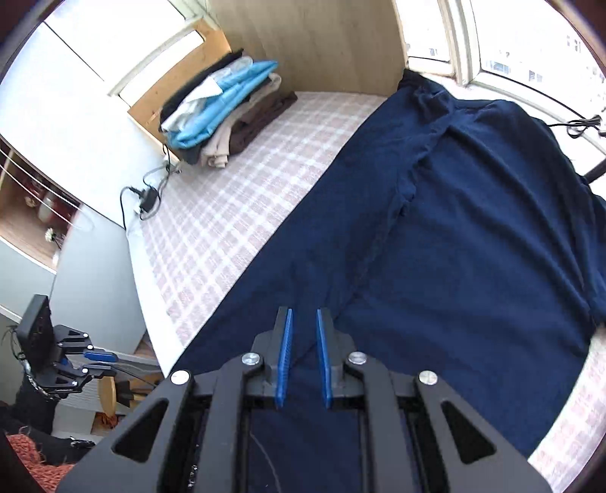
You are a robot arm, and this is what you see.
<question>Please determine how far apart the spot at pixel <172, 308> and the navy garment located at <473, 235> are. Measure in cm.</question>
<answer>45 cm</answer>
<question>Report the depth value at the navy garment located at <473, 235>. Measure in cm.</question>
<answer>19 cm</answer>
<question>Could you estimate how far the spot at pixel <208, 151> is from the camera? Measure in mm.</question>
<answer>413 mm</answer>
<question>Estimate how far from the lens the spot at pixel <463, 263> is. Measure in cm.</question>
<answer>19 cm</answer>
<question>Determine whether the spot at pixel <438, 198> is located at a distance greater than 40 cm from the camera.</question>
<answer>no</answer>
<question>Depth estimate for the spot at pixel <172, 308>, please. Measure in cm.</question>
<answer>35 cm</answer>
